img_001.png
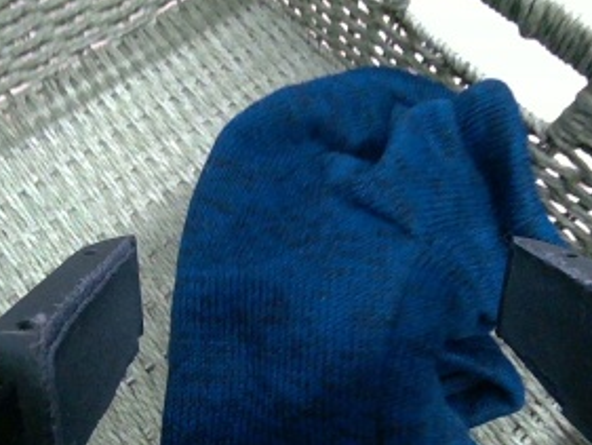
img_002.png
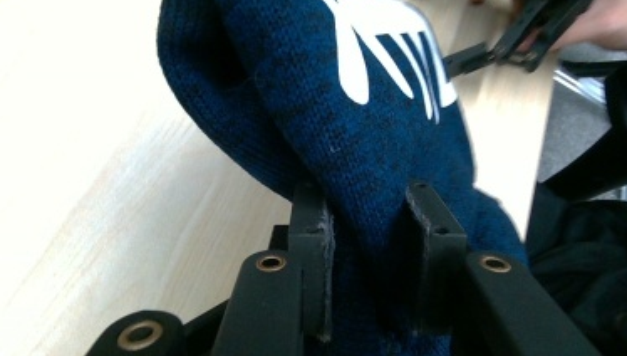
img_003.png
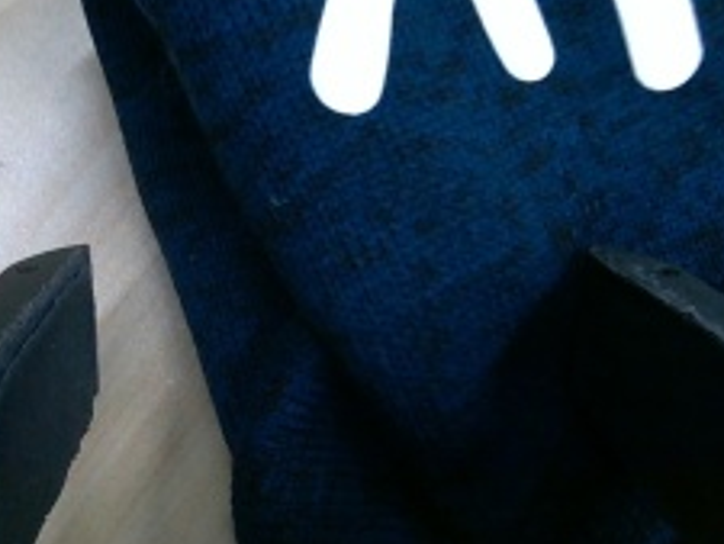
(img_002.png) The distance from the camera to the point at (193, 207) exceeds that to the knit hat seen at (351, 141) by 0.144 m.
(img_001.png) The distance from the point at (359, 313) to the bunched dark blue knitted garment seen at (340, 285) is 0.009 m.
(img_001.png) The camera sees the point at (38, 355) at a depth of 0.061 m.
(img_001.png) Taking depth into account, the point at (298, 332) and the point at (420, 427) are 0.038 m apart.
